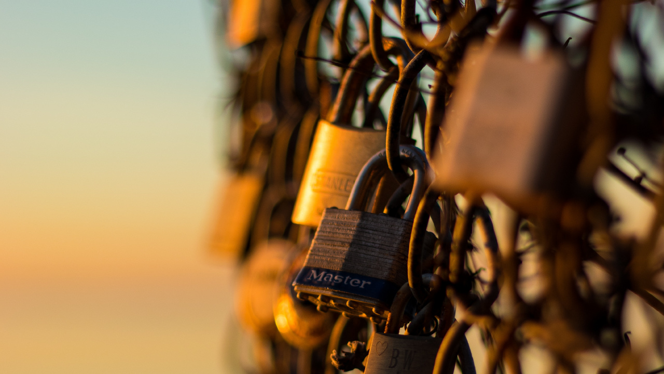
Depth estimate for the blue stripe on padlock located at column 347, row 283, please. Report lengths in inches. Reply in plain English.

Estimated at 14.5 inches.

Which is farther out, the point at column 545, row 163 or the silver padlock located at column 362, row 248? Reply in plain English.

the silver padlock located at column 362, row 248

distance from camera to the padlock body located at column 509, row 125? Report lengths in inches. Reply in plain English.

10.2 inches.

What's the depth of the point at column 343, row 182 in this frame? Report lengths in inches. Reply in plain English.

Its depth is about 17.5 inches.

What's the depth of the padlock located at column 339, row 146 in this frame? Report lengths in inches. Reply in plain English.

Its depth is about 17.6 inches.

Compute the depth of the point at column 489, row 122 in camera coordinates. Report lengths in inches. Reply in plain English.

I'd estimate 10.3 inches.

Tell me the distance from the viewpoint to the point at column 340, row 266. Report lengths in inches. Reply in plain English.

Roughly 14.8 inches.

